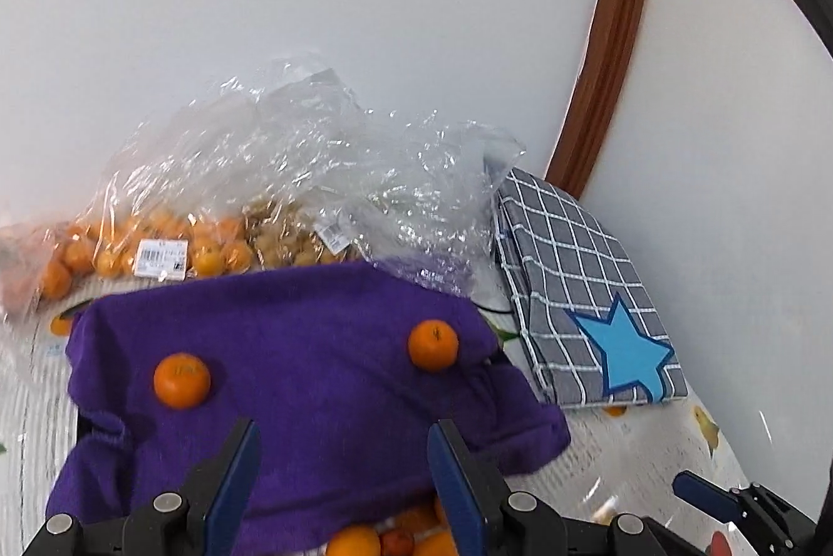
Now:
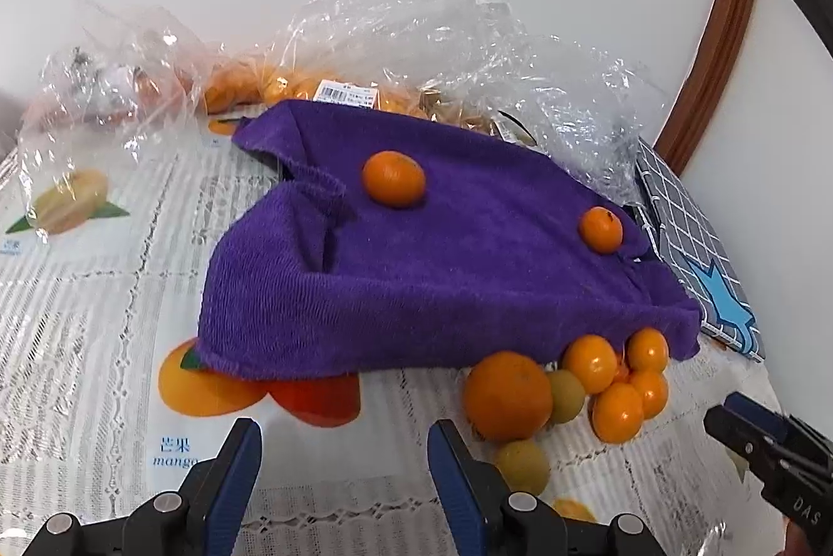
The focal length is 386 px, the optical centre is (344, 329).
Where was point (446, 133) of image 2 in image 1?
[249, 284]
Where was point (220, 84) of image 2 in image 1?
[56, 269]
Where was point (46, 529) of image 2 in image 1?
on the gripper
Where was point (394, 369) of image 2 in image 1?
out of view
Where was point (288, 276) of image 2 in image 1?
hidden
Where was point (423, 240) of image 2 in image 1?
[210, 441]
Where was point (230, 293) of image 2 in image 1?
hidden
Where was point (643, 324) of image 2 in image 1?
hidden
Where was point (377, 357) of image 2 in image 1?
out of view
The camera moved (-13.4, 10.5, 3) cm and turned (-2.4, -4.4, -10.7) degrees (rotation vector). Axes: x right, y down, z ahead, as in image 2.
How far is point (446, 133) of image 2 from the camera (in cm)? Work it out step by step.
Match in image 1: (249, 284)
Lens distortion: too large to triangulate
Depth by eye ≈ 29.7 cm
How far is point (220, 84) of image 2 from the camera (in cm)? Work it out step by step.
Match in image 1: (56, 269)
Lens distortion: too large to triangulate
Depth by eye ≈ 29.1 cm
